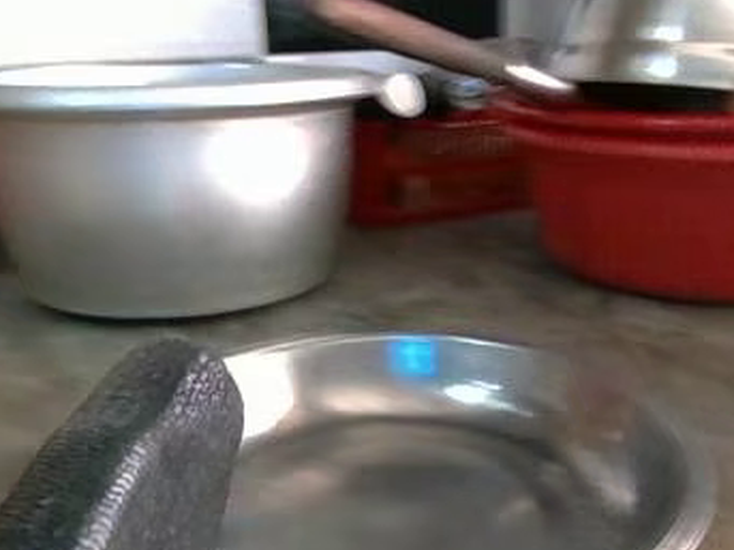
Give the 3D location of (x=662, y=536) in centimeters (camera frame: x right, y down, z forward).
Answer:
(7.4, 6.6, 21.3)

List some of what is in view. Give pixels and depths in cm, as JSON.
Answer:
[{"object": "plate", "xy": [444, 484], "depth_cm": 29.4}]

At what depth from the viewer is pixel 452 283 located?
527 millimetres

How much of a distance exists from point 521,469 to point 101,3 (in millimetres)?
638

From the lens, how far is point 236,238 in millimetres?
459

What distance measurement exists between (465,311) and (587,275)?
0.09 meters

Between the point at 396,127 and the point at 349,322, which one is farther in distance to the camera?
the point at 396,127

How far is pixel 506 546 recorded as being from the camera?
25.8cm

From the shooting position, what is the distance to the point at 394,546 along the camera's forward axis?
26.3 centimetres

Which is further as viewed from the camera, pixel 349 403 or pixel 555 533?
pixel 349 403

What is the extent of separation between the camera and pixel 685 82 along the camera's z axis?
439 mm

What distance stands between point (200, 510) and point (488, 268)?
481mm

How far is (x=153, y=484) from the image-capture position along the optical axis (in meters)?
0.07

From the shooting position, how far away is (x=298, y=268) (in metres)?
0.49

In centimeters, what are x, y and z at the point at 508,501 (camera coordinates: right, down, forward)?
(4.6, 7.4, 28.1)

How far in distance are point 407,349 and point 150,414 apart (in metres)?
0.27

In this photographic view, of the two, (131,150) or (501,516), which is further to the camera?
(131,150)

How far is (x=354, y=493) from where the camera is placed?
0.29 m
